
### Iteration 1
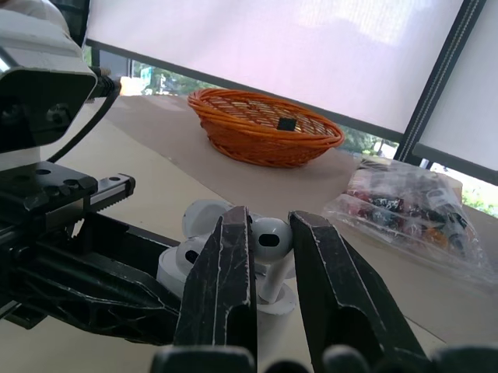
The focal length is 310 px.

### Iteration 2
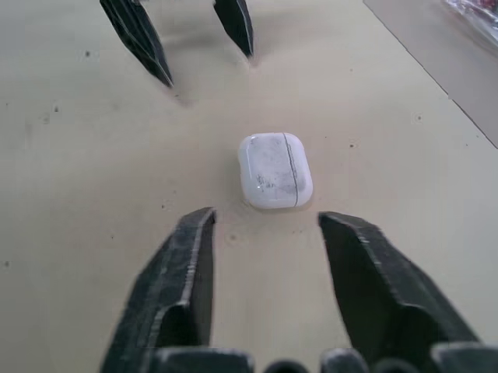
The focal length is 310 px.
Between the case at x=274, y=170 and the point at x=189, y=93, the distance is 0.087 m.
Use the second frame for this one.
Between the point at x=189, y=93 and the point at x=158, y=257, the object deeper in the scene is the point at x=189, y=93.
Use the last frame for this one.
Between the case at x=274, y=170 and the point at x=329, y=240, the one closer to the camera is the point at x=329, y=240.
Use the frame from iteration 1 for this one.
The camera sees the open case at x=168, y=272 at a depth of 0.104 m.
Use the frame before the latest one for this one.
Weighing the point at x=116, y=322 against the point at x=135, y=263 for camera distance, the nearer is the point at x=116, y=322.
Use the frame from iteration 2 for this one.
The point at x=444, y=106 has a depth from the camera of 0.259 m.
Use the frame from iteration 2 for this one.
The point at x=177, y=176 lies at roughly 0.190 m from the camera.
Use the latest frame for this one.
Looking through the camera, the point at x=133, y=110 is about 0.208 m away.
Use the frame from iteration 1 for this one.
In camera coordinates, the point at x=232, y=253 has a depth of 0.070 m.
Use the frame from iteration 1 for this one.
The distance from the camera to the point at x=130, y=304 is 0.096 m.
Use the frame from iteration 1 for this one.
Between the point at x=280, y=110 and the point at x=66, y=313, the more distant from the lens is the point at x=280, y=110.
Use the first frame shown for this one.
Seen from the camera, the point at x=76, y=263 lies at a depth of 0.105 m.
